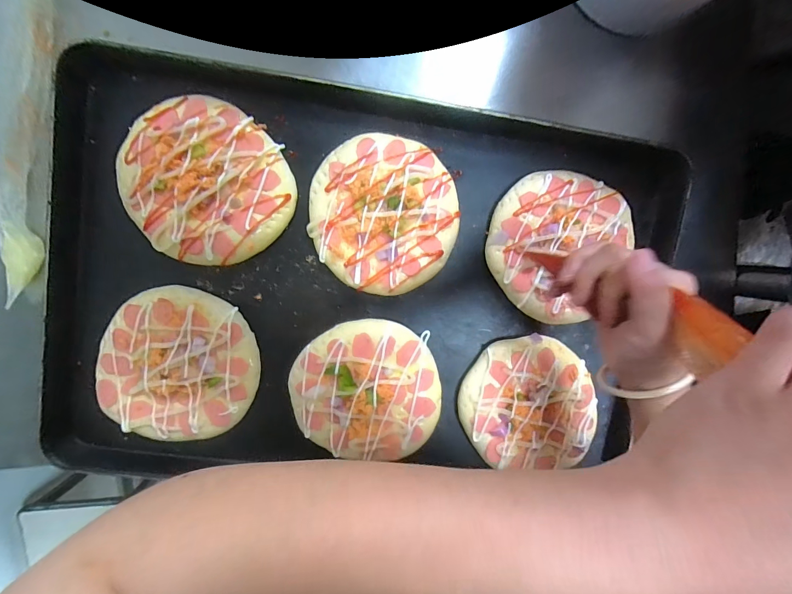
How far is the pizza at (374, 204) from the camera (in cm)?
37.4
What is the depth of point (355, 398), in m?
0.373
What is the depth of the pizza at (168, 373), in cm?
37.8
